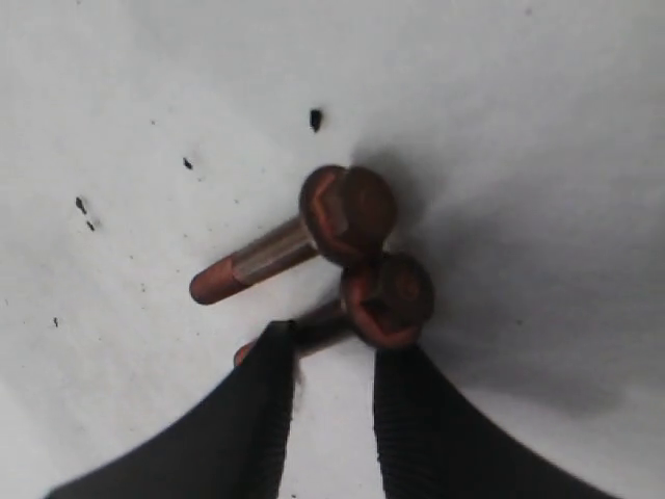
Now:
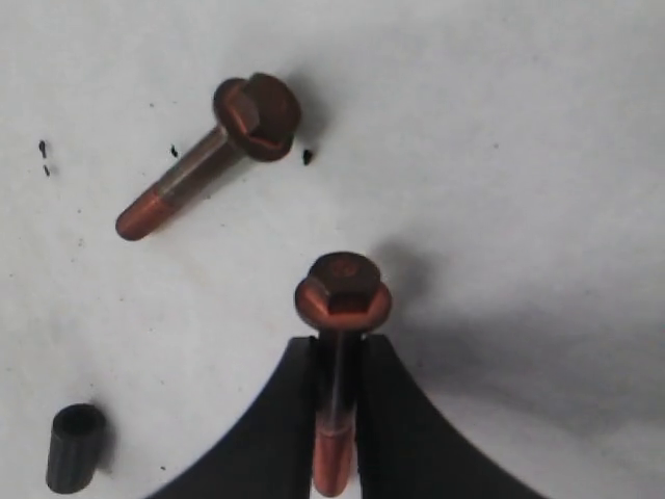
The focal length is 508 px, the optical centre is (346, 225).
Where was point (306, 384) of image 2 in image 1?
on the gripper
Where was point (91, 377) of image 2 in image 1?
hidden
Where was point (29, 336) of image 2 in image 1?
[134, 392]
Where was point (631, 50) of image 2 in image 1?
out of view
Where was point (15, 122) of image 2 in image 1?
[51, 191]
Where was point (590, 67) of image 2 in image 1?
out of view
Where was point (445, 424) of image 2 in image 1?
on the gripper
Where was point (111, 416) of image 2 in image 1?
hidden
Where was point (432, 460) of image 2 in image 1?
on the gripper
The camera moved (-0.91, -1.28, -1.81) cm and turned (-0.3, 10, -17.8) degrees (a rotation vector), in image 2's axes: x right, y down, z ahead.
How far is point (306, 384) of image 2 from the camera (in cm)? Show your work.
Match in image 1: it moves with the camera, so can't triangulate
Depth ≈ 9.6 cm
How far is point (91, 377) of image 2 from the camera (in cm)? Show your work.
Match in image 1: hidden, so can't triangulate
Depth ≈ 19.5 cm
